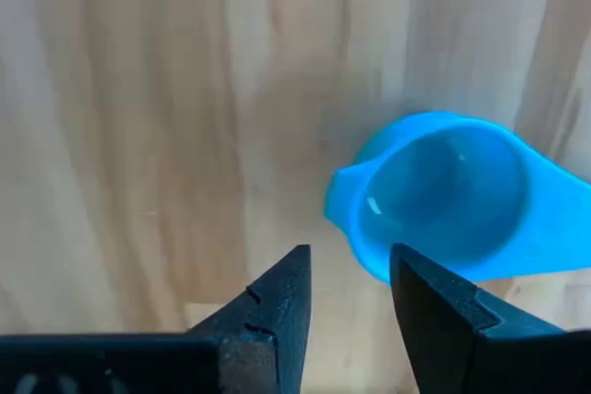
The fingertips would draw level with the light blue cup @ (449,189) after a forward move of 0.031 metres.
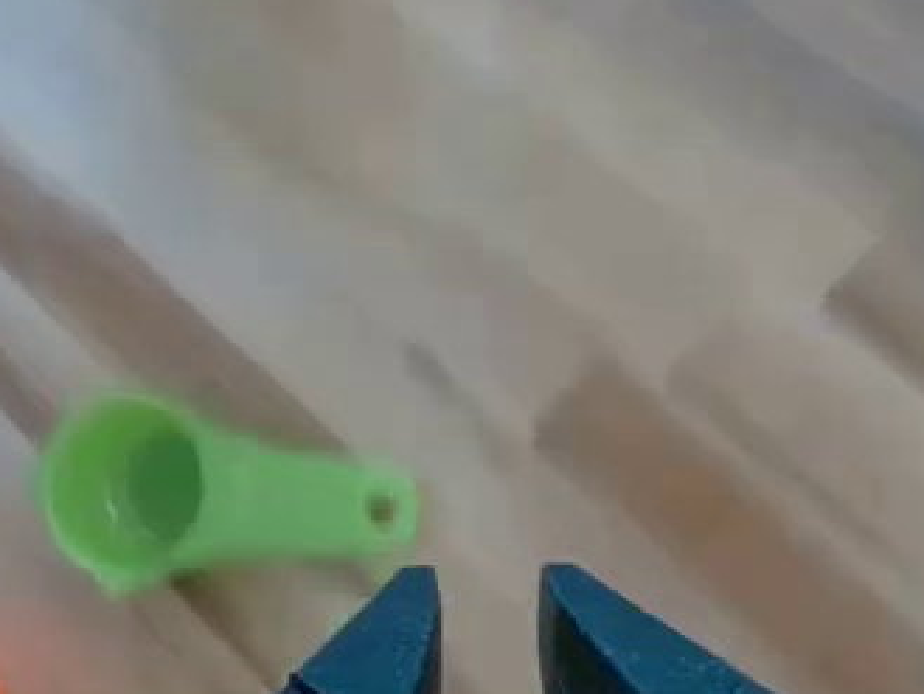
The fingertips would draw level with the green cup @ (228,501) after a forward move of 0.186 metres.
